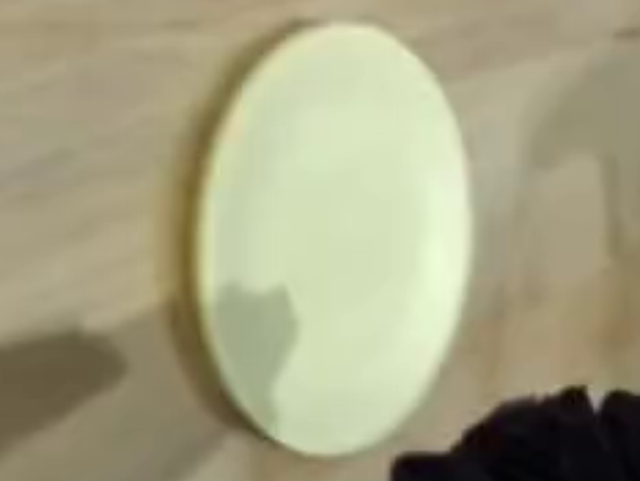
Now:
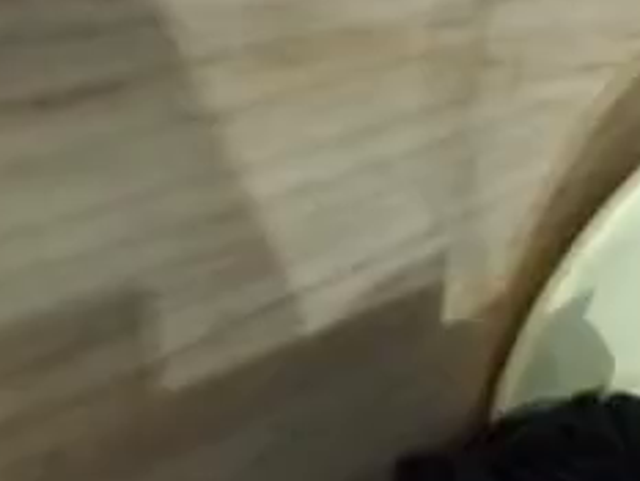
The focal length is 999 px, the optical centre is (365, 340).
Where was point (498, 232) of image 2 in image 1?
[135, 158]
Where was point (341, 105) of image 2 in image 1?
out of view
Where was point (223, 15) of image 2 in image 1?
out of view
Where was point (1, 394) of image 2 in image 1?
out of view
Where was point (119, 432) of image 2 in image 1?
out of view
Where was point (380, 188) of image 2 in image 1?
out of view
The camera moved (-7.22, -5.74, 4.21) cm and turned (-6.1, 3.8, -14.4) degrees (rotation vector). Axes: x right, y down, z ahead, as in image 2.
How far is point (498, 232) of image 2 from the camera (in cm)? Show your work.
Same point in image 1: (135, 158)
Lens distortion: small
With the camera's turn undone = (135, 158) rotated by (6.1, -3.8, 14.4) degrees = (126, -20)
Disparity in x = 126 − 498 = -372 px
Pixels from centre = 126 − 365 = -239 px
Depth = (focal length × move right − pixels from centre × move ahead) ÷ disparity = (999 × (-7.22) − (-239) × 4.21) ÷ (-372) = (-7212.78 − (-1006.19)) ÷ (-372) = -6206.59 ÷ (-372) = 16.7 cm
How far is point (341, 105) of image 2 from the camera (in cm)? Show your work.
Same point in image 1: out of view, so can't triangulate
Depth ≈ 12.2 cm
